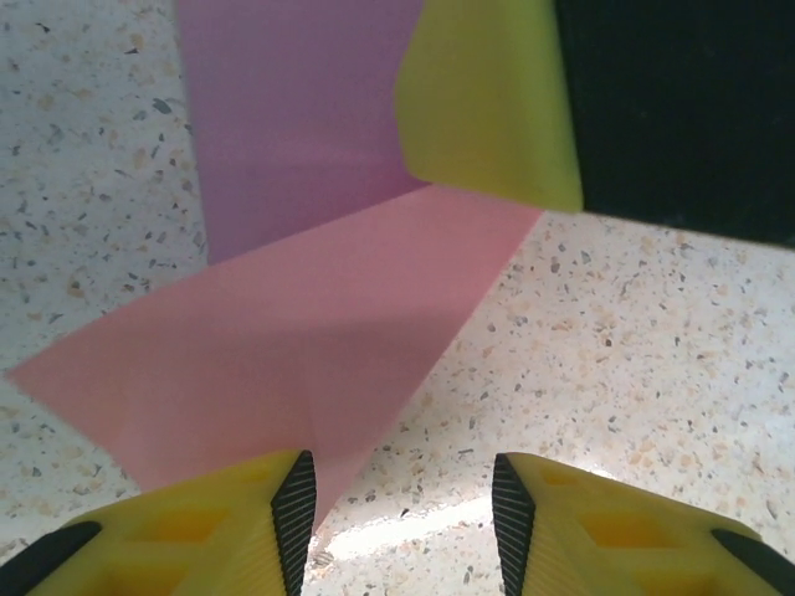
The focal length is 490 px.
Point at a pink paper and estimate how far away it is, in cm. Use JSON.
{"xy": [299, 344], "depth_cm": 13.0}
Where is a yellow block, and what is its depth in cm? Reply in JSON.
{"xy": [481, 99], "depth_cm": 5.7}
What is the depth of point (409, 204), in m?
0.13
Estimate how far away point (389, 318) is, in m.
0.13
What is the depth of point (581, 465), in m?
0.14
